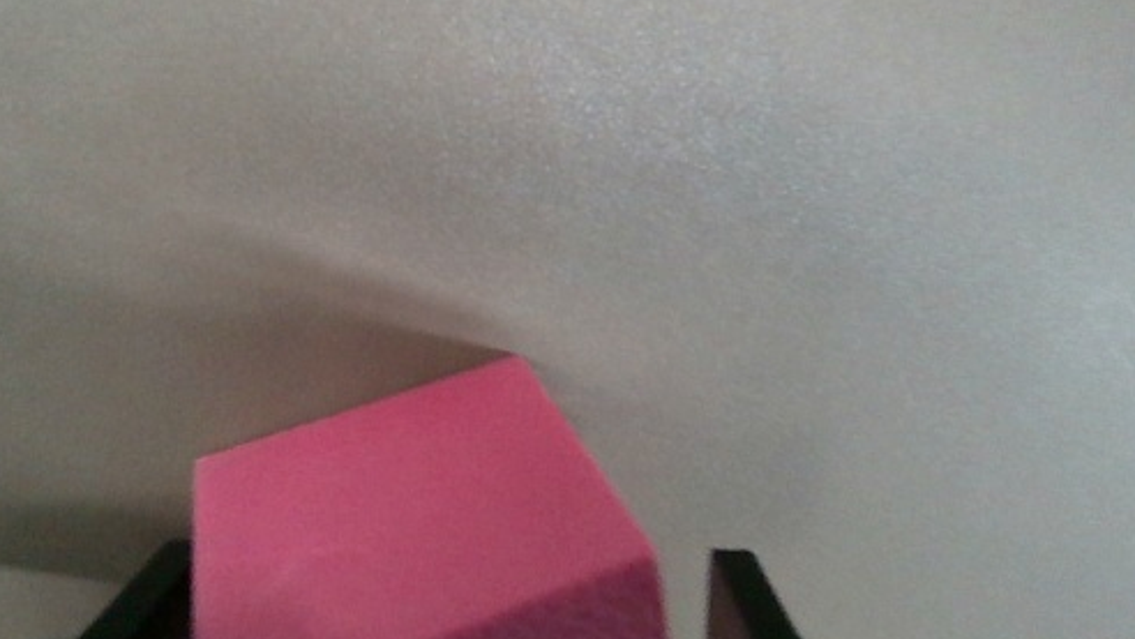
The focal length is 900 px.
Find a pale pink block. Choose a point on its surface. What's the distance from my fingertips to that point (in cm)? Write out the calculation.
Where the fingertips would meet: at (460, 597), depth ≈ 16.4 cm
Pale pink block: at (430, 612), depth ≈ 11.3 cm
Forward = object depth - fingertip depth = 11.3 - 16.4 = -5.1 cm
Right of the fingertips ≈ -0.1 cm
Down from the fingertips ≈ -1.8 cm
Straight-line distance = sqrt(forward^2 + right^2 + down^2) = sqrt((-5.1)^2 + (-0.1)^2 + (-1.8)^2) = 5.4 cm
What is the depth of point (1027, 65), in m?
0.178
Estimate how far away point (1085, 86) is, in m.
0.184
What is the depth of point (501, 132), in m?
0.151
